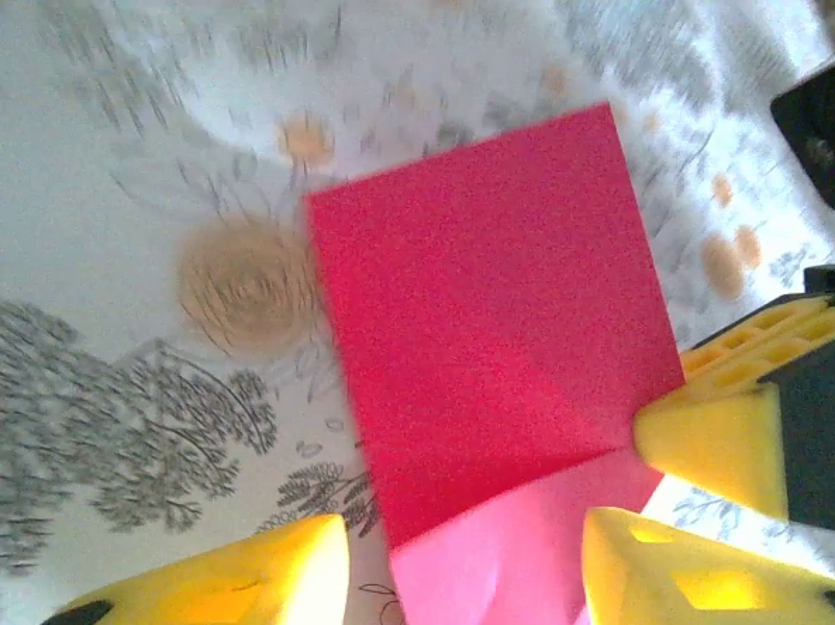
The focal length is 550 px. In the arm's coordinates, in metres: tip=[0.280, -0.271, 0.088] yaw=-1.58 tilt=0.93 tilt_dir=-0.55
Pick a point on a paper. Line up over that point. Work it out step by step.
Paper: at (496, 303)
Going straight down, the gripper lands at: (313, 531)
Offset right in the picture ≈ 0.033 m
Offset up in the picture ≈ 0.061 m
Picture right, in the arm's axes = (cos(yaw), sin(yaw)) = (cos(-1.58), sin(-1.58)) = (-0.009, -1.000)
Picture up, in the arm's axes = (-sin(yaw), cos(yaw)) = (1.000, -0.009)
Move = offset right * picture right + offset up * picture up = 0.033 * (-0.009, -1.000) + 0.061 * (1.000, -0.009) = (0.061, -0.034) m
Target = tip + move = (0.280, -0.271) + (0.061, -0.034) = (0.341, -0.305) m
Distance to move = sqrt(0.061^2 + (-0.034)^2) = 0.070 m
Lined up to begin with (within 0.02 m)? 0.070 >= 0.02, so no
